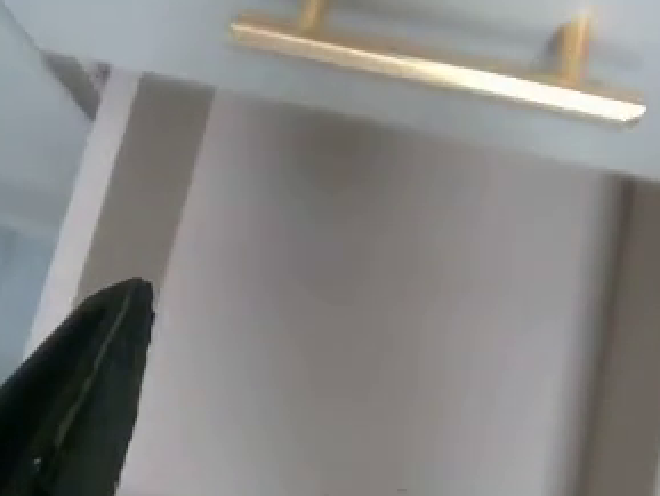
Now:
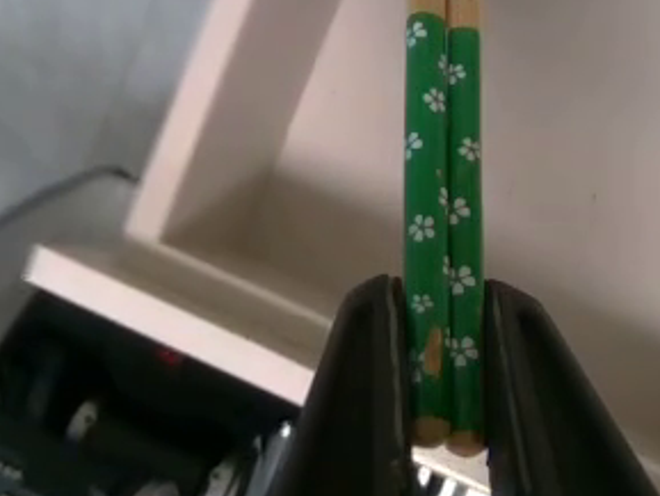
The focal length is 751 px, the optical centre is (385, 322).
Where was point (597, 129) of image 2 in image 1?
[392, 425]
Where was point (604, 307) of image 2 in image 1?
out of view
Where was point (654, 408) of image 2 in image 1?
out of view
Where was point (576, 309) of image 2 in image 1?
out of view
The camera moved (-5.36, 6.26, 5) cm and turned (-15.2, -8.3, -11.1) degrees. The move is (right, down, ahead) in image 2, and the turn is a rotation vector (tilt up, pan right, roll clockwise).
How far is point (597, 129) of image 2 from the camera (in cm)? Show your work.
In image 1: (392, 425)
Lens distortion: small
Corrected for the turn = (392, 425) rotated by (15.2, 8.3, 11.1) degrees = (501, 236)
Disparity in y = 236 - 129 = 107 px
Pixels from centre = 236 - 322 = -86 px
Depth = (focal length * move down - pixels from centre * move ahead) / disparity = (751 * 6.26 - (-86) * 5) / 107 = (4701.26 - (-430)) / 107 = 5131.26 / 107 = 48.0 cm
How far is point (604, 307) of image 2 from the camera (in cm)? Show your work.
In image 1: out of view, so can't triangulate
Depth by eye ~ 48.6 cm
